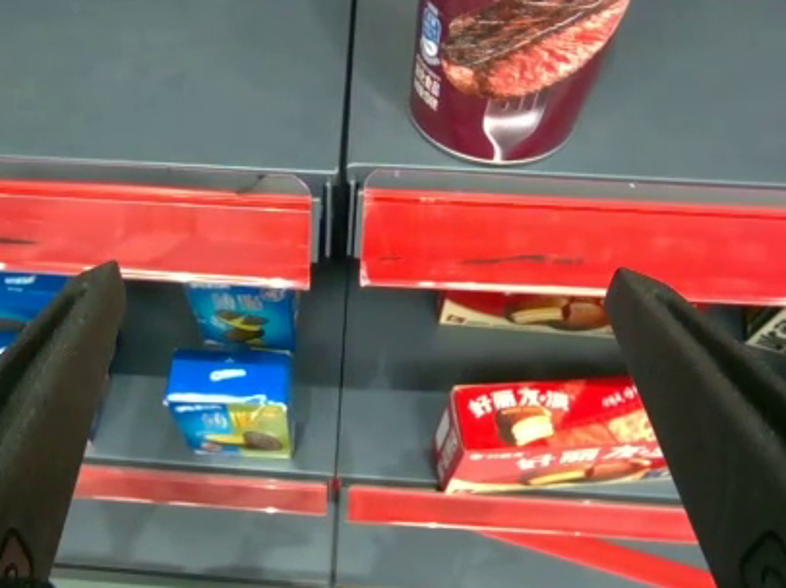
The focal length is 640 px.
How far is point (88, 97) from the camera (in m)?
0.261
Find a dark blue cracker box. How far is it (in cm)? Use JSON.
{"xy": [225, 399], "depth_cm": 47.1}
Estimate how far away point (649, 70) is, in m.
0.253
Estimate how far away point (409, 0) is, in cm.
28.3
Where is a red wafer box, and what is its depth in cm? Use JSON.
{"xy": [548, 432], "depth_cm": 47.6}
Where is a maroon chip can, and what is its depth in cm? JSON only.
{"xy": [517, 14], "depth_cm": 18.4}
